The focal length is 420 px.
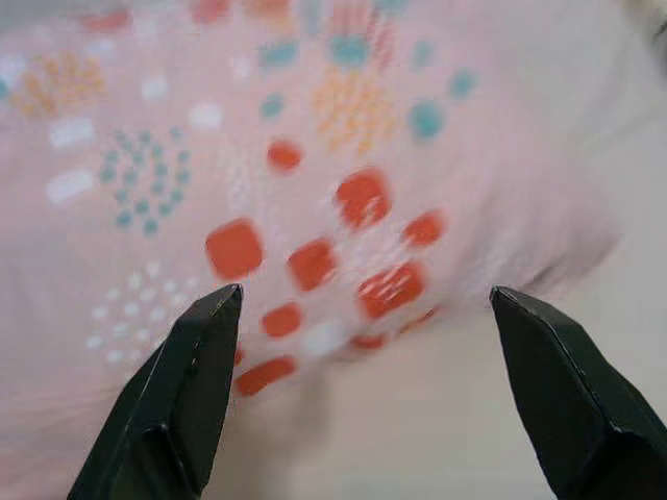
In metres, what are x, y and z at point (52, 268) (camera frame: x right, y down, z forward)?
(-0.129, 0.010, 0.193)

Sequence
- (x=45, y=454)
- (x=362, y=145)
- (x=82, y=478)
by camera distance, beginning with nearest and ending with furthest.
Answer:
(x=82, y=478)
(x=45, y=454)
(x=362, y=145)

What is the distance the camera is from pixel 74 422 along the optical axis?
7.40 inches

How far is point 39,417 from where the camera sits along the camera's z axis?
0.601ft

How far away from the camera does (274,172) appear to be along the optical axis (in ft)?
0.760

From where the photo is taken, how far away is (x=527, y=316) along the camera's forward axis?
9.4 cm

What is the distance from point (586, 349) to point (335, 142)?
0.193m

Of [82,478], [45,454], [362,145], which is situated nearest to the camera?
[82,478]

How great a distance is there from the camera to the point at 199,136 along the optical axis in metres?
0.230

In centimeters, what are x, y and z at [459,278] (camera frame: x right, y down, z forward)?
(7.9, 2.1, 26.8)

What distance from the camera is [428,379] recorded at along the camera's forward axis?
0.334 metres

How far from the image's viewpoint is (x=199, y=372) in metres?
0.080

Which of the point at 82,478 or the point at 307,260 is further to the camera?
the point at 307,260

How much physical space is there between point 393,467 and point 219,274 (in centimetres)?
19.7

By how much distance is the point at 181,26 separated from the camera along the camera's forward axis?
28.3 cm

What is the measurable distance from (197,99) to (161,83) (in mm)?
25

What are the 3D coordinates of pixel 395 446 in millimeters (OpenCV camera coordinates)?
(45, 147, 309)

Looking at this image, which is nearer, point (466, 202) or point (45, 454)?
point (45, 454)

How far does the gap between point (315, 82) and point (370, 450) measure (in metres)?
0.257

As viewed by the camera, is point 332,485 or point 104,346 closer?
point 104,346

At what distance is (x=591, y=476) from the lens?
7.2 cm

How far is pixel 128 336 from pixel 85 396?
0.031 metres

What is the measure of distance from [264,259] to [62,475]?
5.24 inches
